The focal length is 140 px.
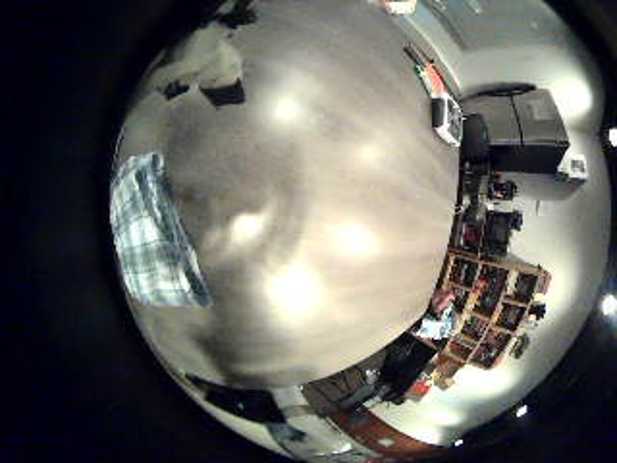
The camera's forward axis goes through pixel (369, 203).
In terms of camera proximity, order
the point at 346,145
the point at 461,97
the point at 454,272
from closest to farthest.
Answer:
the point at 346,145 → the point at 461,97 → the point at 454,272

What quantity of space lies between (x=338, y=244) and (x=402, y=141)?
253 mm

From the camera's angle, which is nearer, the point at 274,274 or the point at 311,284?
the point at 274,274

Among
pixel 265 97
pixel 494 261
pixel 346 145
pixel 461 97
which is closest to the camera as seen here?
pixel 265 97

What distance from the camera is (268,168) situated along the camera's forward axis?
15.5 centimetres

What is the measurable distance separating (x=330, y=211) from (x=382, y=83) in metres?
0.291

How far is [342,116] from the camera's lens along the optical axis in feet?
0.691

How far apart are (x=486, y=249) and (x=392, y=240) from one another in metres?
1.896

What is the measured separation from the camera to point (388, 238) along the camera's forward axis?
30.1 centimetres

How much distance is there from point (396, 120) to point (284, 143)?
239 millimetres

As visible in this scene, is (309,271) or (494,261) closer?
(309,271)

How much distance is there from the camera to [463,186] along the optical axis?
5.879ft

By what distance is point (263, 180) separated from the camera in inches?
5.96

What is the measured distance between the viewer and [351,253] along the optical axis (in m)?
0.244

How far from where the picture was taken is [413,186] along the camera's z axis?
345mm

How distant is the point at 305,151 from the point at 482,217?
2.285 meters

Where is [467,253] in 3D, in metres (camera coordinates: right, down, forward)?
(1.243, 0.635, 1.568)

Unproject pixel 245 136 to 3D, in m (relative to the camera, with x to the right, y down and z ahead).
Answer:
(-0.151, -0.082, 0.130)

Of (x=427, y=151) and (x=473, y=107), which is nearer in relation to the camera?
(x=427, y=151)

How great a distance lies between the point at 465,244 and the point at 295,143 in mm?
2136

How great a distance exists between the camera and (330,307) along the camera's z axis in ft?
0.727

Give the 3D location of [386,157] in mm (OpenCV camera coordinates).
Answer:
(33, -93, 279)

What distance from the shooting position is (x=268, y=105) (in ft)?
0.460
